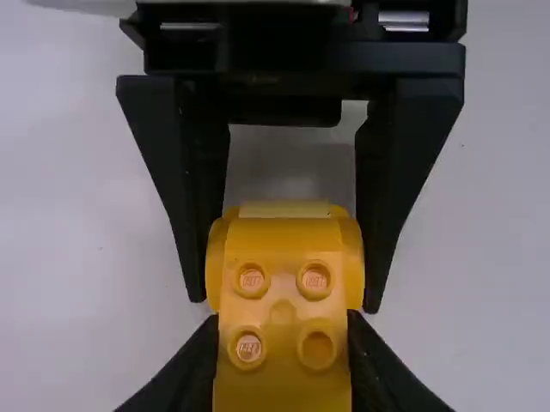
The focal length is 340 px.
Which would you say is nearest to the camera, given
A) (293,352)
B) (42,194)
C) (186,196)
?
(293,352)

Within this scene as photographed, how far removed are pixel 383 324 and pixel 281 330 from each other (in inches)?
2.63

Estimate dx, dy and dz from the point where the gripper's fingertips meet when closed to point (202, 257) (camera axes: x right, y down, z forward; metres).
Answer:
(-0.027, -0.018, 0.018)

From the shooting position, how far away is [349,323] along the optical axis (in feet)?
0.276

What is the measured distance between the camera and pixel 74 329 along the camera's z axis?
133mm

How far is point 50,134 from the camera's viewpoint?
17.2 cm

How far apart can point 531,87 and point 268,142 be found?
0.478 feet

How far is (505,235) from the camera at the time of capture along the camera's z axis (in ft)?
0.479

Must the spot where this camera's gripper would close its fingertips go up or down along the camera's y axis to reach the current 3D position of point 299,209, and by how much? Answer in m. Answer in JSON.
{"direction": "up", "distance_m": 0.035}

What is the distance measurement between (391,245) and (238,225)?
47 millimetres

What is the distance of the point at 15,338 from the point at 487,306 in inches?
7.45

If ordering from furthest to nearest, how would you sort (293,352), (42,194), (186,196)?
1. (42,194)
2. (186,196)
3. (293,352)

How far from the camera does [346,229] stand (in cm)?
10.7

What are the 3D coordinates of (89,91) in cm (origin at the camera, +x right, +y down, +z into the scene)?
(-10.6, -6.5, 18.3)

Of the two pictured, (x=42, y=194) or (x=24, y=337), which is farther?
(x=42, y=194)

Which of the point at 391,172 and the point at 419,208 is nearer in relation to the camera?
the point at 391,172

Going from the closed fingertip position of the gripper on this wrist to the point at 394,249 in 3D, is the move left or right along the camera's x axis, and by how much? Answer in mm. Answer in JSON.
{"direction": "right", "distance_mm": 35}

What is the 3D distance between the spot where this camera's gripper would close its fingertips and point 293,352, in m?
0.016

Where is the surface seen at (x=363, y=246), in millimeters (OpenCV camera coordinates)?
(26, 12, 108)

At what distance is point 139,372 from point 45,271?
0.202ft

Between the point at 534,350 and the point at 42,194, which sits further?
the point at 42,194

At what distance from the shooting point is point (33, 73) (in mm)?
189

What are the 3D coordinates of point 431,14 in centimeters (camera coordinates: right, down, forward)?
(4.1, -5.3, 9.0)

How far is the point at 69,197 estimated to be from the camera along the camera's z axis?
0.514 ft

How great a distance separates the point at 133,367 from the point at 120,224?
0.061m

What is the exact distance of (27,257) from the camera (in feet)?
0.477

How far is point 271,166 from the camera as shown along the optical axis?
0.530 feet
